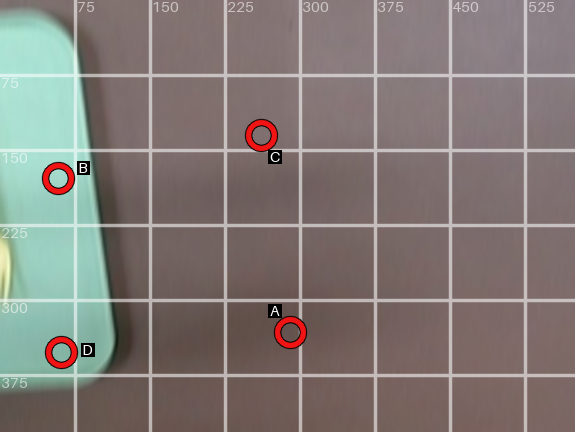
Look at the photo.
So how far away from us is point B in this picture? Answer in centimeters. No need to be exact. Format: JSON {"value_cm": 56}
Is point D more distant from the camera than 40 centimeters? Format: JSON {"value": true}
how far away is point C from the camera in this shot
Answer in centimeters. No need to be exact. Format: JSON {"value_cm": 53}
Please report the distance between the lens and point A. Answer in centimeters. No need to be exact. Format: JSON {"value_cm": 55}
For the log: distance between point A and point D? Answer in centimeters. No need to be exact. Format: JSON {"value_cm": 17}
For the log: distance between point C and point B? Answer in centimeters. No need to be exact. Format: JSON {"value_cm": 15}
